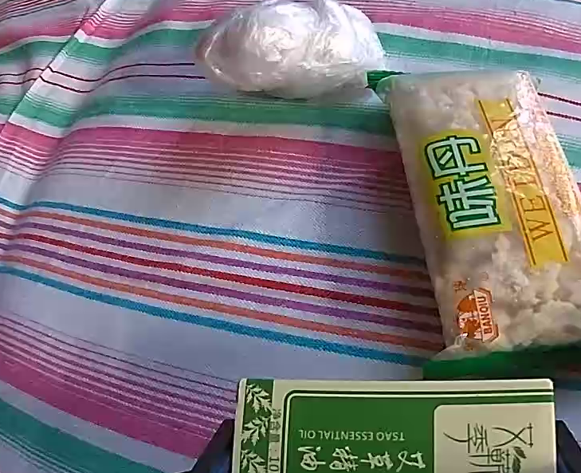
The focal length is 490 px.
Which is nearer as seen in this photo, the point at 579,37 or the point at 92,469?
the point at 92,469

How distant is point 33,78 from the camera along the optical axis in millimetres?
248

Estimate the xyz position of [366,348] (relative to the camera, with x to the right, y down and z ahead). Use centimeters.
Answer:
(2.1, 3.1, 13.4)

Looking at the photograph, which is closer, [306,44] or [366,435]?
[366,435]

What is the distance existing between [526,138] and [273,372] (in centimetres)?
10.2

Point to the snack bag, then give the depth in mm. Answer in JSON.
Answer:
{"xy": [501, 216], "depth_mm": 122}

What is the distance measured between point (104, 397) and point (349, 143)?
119 mm

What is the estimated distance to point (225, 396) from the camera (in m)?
0.136

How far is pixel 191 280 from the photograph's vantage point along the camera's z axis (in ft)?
0.514

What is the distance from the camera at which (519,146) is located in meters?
0.132

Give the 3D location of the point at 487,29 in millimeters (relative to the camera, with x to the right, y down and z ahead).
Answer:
(81, -93, 188)

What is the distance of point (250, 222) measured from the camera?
162mm

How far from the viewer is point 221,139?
0.184m

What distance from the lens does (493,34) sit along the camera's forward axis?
0.186m

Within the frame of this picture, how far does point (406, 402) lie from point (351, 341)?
0.041 metres

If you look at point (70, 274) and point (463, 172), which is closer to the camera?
point (463, 172)

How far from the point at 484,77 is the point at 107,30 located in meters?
0.221

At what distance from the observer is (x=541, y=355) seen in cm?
11.2

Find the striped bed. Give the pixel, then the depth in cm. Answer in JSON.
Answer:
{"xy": [83, 234], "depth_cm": 17.9}

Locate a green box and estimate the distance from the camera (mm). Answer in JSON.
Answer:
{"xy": [394, 447], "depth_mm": 91}
